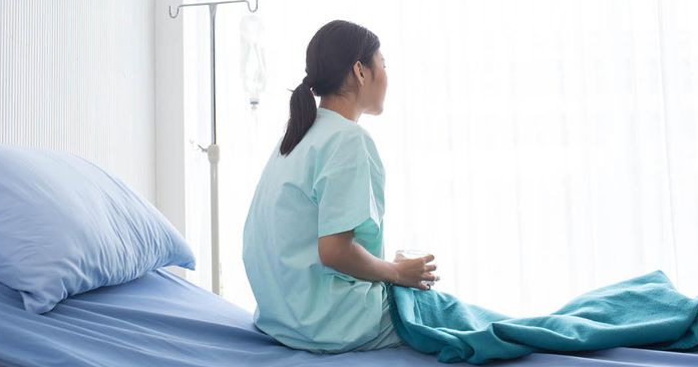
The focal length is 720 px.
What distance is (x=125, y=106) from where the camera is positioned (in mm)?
2481

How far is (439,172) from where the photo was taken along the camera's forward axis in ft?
9.40

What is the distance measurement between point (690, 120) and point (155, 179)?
2.06 m

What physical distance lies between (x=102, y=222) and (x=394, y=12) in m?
1.96

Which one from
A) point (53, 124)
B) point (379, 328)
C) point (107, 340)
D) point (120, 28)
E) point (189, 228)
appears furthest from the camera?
point (189, 228)

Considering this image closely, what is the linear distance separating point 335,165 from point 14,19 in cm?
101

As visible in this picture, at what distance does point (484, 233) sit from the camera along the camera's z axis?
2830mm

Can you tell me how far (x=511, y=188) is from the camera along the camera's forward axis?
283 centimetres

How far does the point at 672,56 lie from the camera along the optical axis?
2.75 meters

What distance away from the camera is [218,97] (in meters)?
3.00

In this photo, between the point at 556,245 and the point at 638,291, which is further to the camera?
the point at 556,245

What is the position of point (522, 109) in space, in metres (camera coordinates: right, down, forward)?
(0.68, -0.29, 2.83)

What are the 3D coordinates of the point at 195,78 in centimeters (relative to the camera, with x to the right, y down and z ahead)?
(-63, -43, 299)

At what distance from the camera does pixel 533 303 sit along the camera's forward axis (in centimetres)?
280

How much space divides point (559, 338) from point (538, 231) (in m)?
1.73

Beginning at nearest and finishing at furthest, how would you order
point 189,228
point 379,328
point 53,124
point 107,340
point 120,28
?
point 107,340
point 379,328
point 53,124
point 120,28
point 189,228

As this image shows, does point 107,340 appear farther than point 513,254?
No

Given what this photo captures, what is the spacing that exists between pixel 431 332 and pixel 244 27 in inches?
53.9

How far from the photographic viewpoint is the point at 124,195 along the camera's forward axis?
1.36m

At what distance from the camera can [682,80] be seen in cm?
275

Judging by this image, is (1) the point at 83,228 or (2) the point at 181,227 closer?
(1) the point at 83,228

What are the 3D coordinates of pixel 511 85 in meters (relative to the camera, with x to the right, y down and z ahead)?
(0.64, -0.38, 2.84)

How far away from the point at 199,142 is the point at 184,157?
0.81 feet
